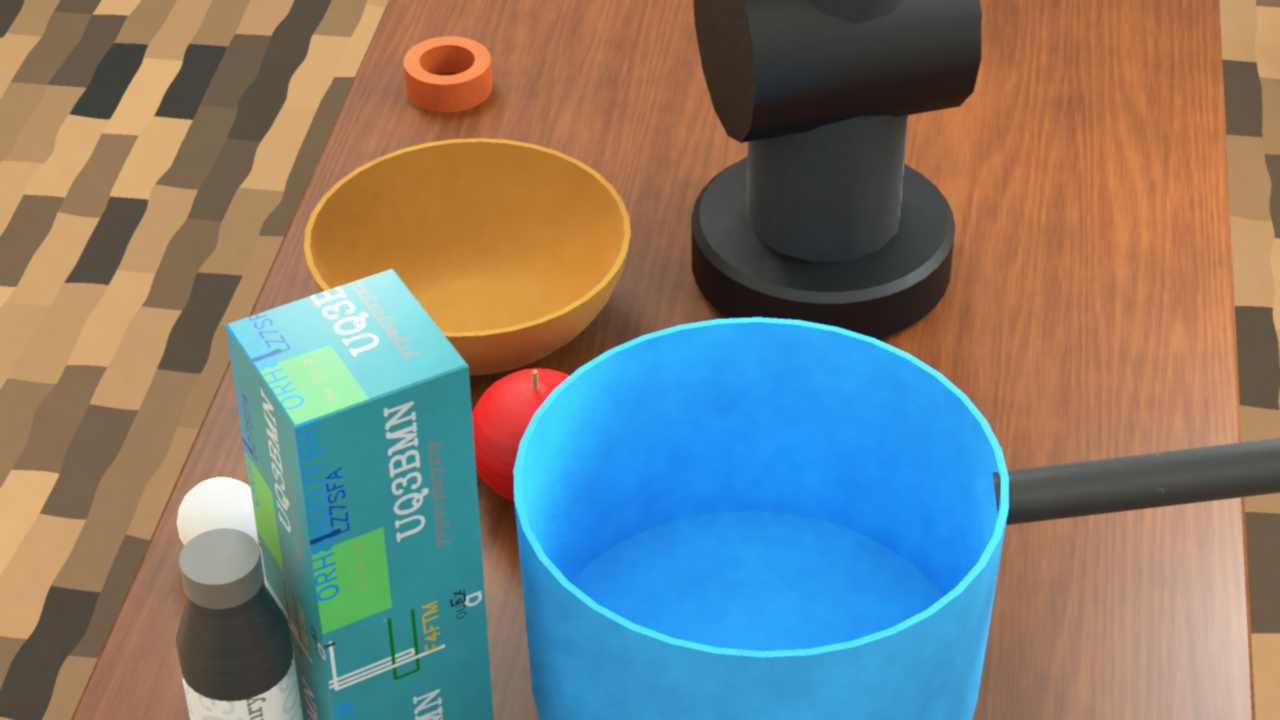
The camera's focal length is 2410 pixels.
Check whether the bowl at pixel (479, 242) lies at a greater depth than the bottle at pixel (233, 634). True or false?
True
Has the spot at (1219, 206) got more than 0.8 m of space between it and the camera? True or false?
True
Quick one: depth of the pot at pixel (788, 527)?
1.11 m
Please report the distance between the lens and the spot at (568, 662).
0.96 m
How far is the bowl at pixel (479, 242) away from the bottle at pixel (233, 634)?
0.40 m
Estimate the real-world distance between the pot at pixel (788, 527) and the spot at (521, 248).
0.24 m
How far does the spot at (1149, 318) lie from the point of view of this shot?
1.23 m
Length of the straight line joining the spot at (1219, 206) and the spot at (883, 458)?
0.33 m
